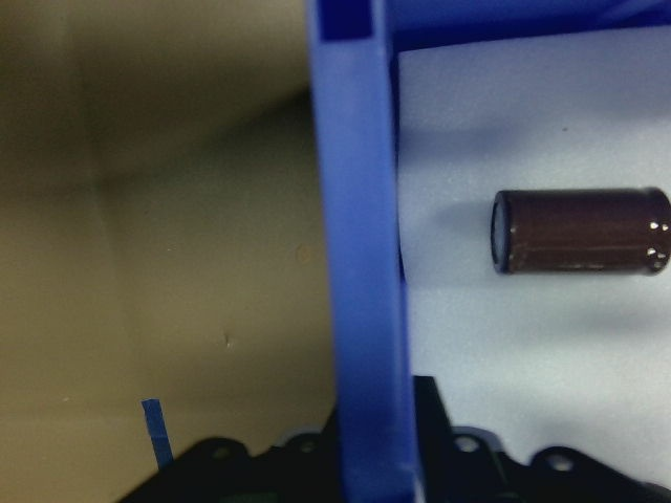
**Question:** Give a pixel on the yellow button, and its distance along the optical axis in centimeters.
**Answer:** not in this picture

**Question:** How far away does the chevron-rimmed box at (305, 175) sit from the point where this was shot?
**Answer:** no chevron-rimmed box visible

